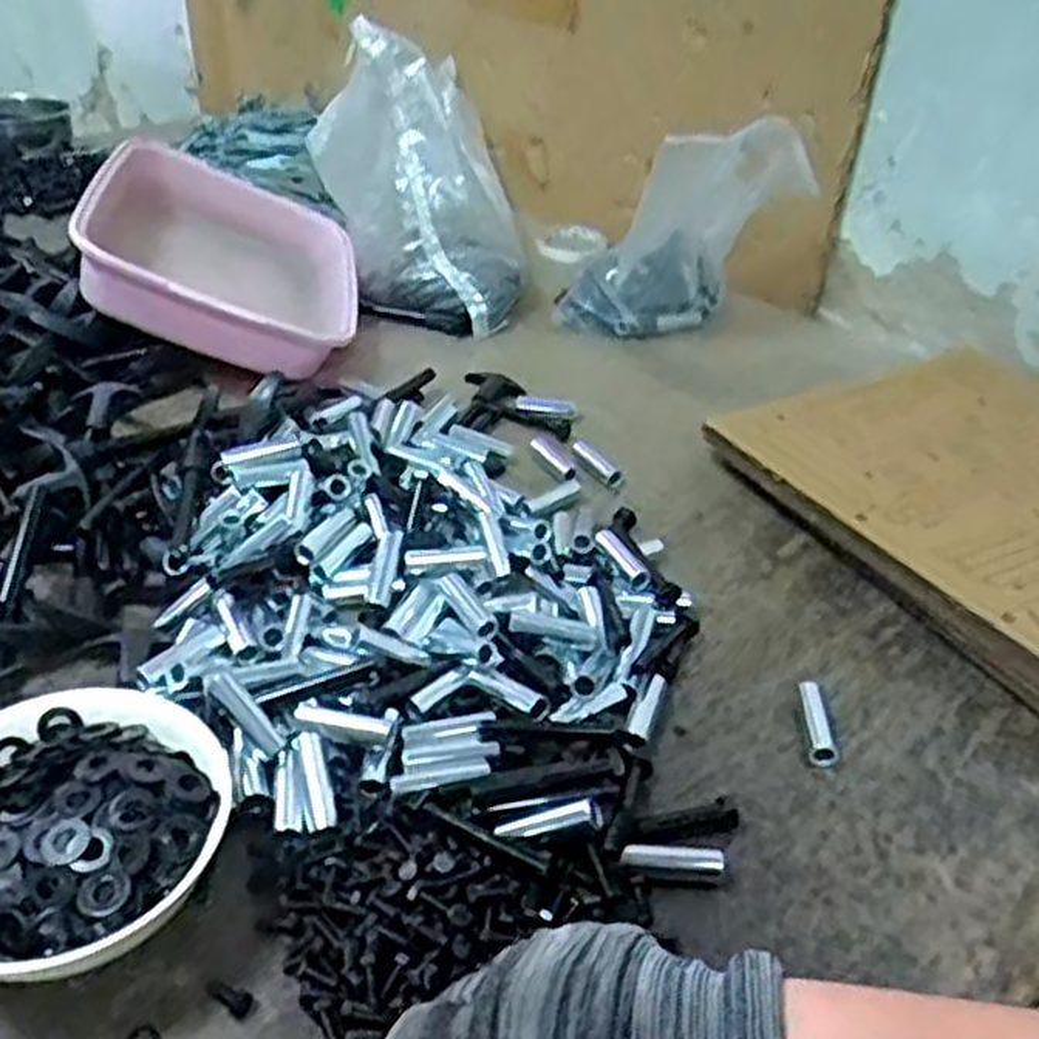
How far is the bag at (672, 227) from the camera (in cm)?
92.4
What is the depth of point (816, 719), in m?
0.539
